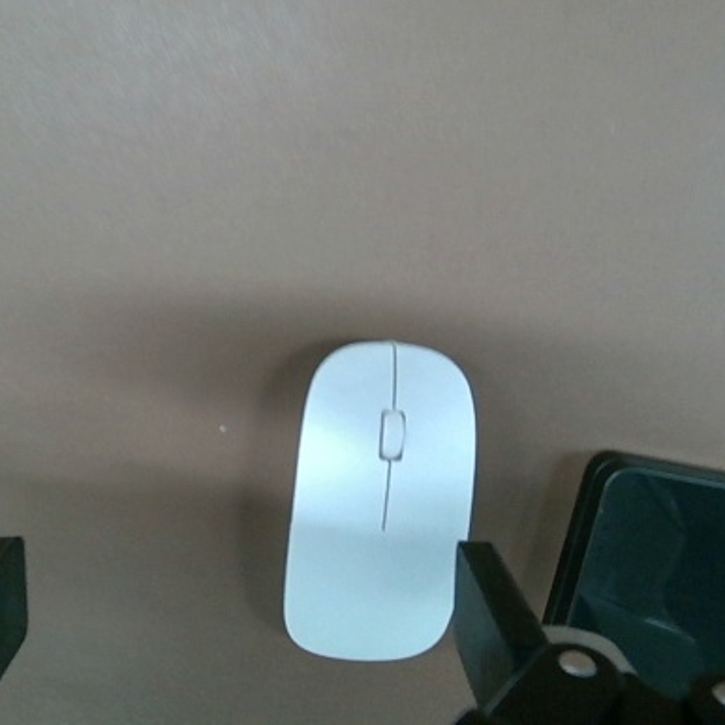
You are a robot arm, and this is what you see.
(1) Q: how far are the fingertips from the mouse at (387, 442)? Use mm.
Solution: 85mm
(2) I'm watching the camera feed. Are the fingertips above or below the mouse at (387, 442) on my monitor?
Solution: below
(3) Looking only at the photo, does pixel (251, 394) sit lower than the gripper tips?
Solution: no
